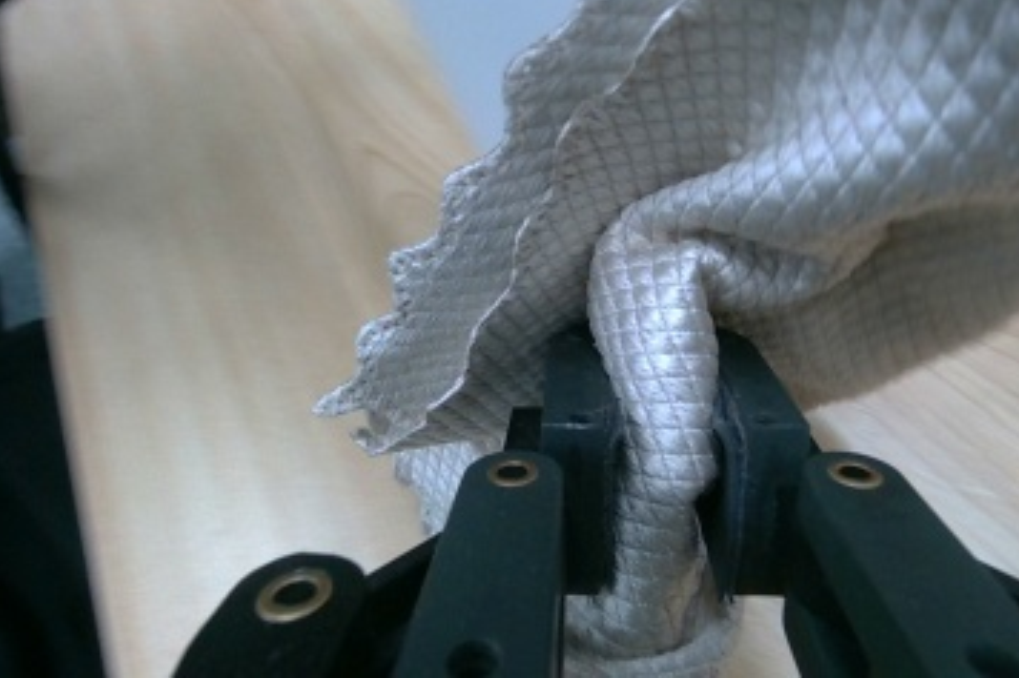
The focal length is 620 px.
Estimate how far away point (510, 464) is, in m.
0.072
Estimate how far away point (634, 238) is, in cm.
8.2
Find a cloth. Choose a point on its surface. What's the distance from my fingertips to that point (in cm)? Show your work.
Where the fingertips would meet: pixel (640, 370), depth ≈ 11.2 cm
Cloth: pixel (808, 170), depth ≈ 6.9 cm
Ahead = object depth - fingertip depth = 6.9 - 11.2 = -4.3 cm
Right of the fingertips ≈ 1.5 cm
Down from the fingertips ≈ -2.5 cm
Distance = sqrt(ahead^2 + right^2 + down^2) = sqrt((-4.3)^2 + 1.5^2 + (-2.5)^2) = 5.2 cm
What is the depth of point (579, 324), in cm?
9.7
